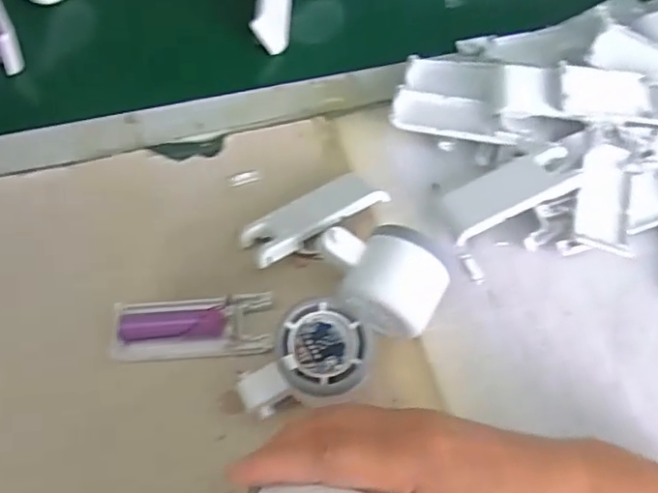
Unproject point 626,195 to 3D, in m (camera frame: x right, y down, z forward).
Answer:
(0.213, -0.037, 0.449)

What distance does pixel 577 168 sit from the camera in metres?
0.449

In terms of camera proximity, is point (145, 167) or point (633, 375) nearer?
point (633, 375)

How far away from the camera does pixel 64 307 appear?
40.8cm

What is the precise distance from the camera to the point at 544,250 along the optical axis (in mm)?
442

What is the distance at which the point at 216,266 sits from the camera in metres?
0.434

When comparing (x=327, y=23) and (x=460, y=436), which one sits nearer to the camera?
(x=460, y=436)

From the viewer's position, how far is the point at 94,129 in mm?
482

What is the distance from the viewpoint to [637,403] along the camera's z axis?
0.399 metres

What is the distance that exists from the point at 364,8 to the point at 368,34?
26 millimetres

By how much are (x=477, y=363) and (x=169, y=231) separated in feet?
0.765

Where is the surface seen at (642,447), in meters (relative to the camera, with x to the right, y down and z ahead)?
(0.191, 0.123, 0.387)

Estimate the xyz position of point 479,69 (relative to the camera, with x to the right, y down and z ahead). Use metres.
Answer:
(0.119, -0.142, 0.492)

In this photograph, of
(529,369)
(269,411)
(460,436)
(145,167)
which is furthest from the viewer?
(145,167)

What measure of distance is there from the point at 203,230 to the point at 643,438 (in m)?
0.319

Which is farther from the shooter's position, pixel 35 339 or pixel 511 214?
pixel 511 214

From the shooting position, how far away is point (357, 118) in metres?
0.492

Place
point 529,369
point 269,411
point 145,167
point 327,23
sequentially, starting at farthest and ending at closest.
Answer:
1. point 327,23
2. point 145,167
3. point 529,369
4. point 269,411

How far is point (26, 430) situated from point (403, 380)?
0.239 meters

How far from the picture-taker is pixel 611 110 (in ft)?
1.593

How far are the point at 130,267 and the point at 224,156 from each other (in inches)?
4.51

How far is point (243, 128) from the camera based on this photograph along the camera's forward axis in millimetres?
496

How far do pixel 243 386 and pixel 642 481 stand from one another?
0.208 m
